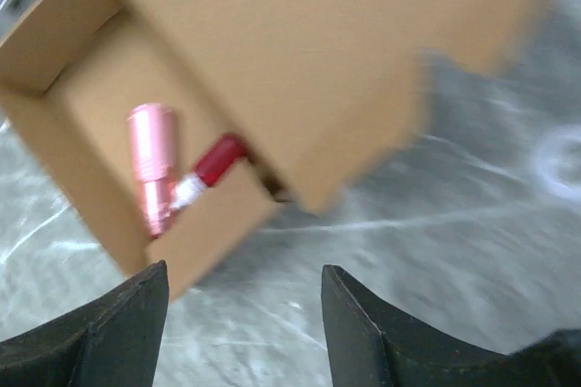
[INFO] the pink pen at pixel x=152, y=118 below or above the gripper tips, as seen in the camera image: above
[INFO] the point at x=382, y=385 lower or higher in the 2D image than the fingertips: lower
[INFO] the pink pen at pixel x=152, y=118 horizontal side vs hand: left
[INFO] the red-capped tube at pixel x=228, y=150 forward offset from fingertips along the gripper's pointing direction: 0.122 m
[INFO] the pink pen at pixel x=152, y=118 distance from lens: 0.281 m
